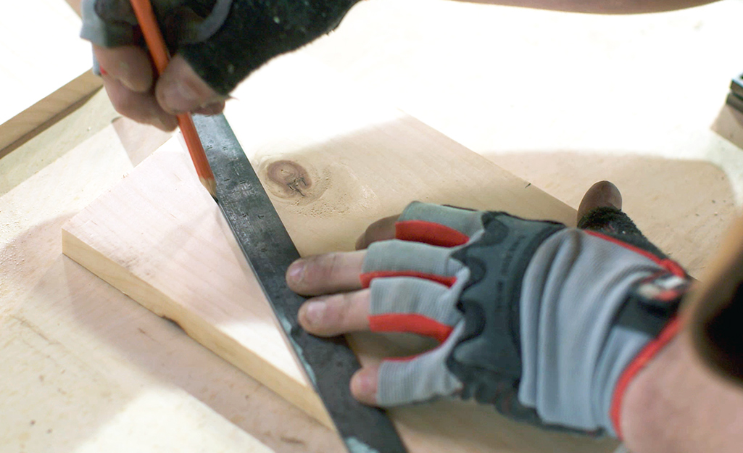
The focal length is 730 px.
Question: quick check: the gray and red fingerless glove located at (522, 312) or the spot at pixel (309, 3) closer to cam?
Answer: The gray and red fingerless glove located at (522, 312).

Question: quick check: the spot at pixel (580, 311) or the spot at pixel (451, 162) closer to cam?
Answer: The spot at pixel (580, 311).

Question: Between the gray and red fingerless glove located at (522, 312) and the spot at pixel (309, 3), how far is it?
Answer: 22.6 cm.

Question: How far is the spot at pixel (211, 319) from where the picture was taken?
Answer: 46.4 cm.

